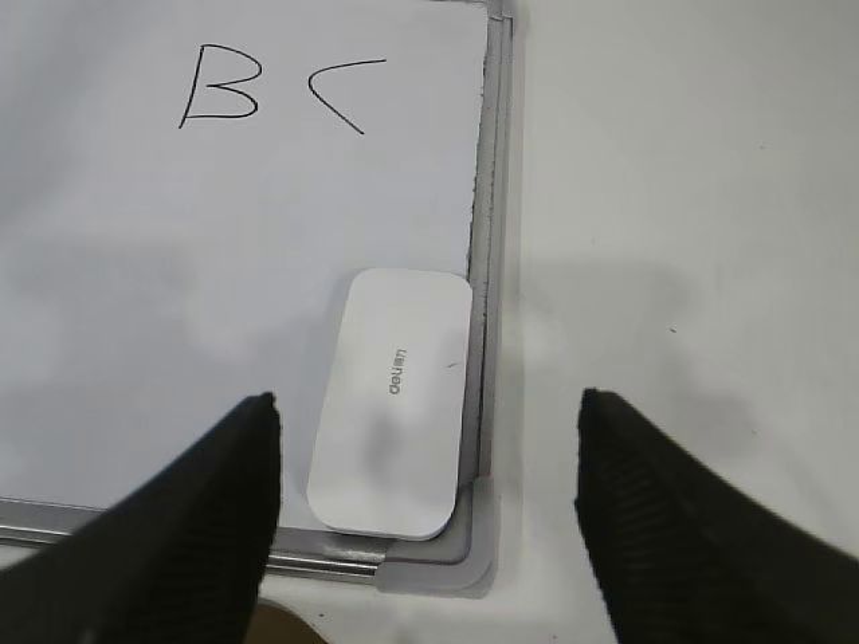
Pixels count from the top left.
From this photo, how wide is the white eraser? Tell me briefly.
I'd say 59 mm.
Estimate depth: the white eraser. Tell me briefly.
Estimated at 276 mm.
